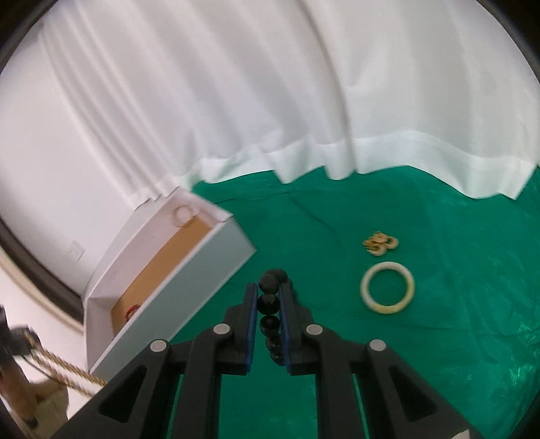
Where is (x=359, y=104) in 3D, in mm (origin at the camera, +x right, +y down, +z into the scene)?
(172, -239, 303)

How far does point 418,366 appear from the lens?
0.158 meters

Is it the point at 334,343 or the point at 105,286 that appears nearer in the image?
the point at 334,343

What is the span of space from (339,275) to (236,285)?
0.614 feet

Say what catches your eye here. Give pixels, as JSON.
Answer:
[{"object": "black bead bracelet", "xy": [270, 302]}, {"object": "green cloth", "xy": [438, 355]}]

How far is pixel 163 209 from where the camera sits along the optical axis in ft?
1.780

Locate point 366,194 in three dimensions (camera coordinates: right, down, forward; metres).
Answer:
(0.197, -0.078, 0.375)

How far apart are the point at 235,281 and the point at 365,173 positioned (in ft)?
1.170

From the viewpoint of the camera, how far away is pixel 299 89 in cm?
34.2

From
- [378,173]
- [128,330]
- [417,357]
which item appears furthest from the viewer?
[378,173]

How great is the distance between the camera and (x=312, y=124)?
38.5 centimetres

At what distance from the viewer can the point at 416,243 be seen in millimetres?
259

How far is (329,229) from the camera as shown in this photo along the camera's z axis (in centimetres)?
36.6

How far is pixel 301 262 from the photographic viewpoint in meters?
0.347

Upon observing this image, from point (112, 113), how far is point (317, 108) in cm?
82.2

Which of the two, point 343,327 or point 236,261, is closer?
point 343,327

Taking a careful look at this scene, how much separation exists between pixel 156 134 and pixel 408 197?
2.404 ft

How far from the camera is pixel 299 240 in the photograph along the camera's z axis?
38.1 centimetres
